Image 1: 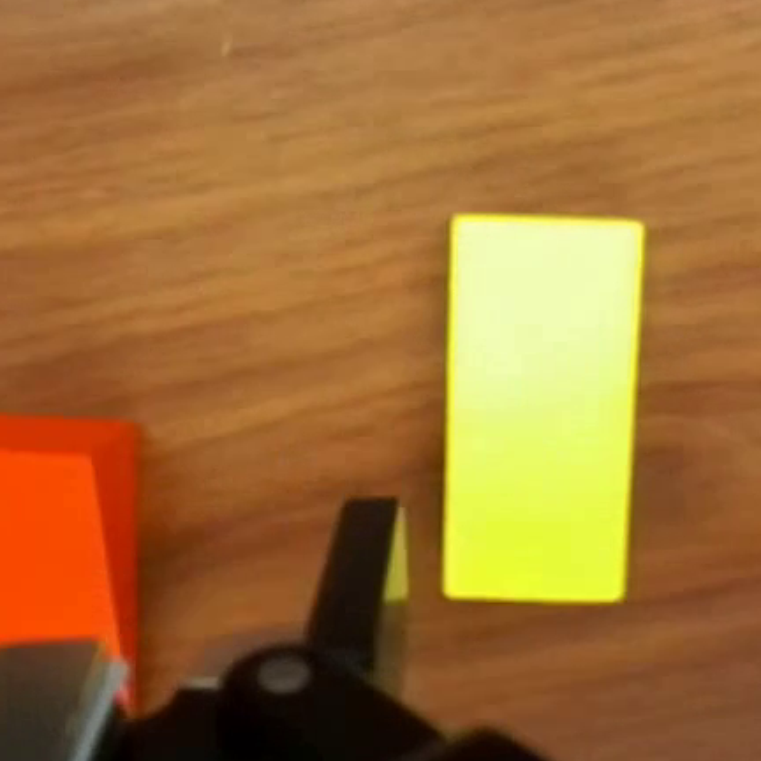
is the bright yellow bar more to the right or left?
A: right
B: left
A
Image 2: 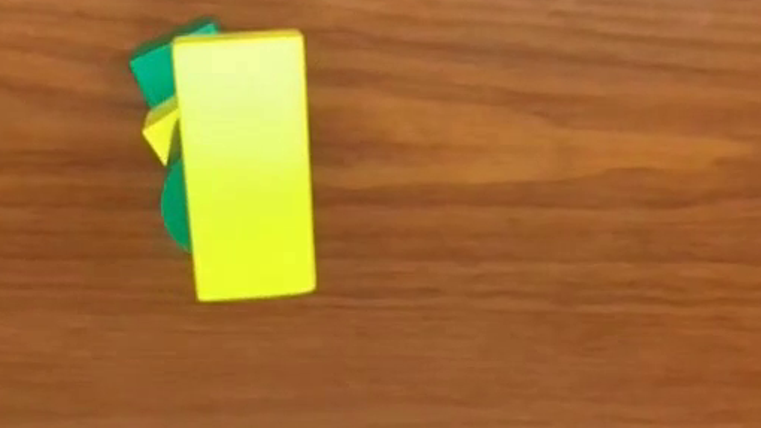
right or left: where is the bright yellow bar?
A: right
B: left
B
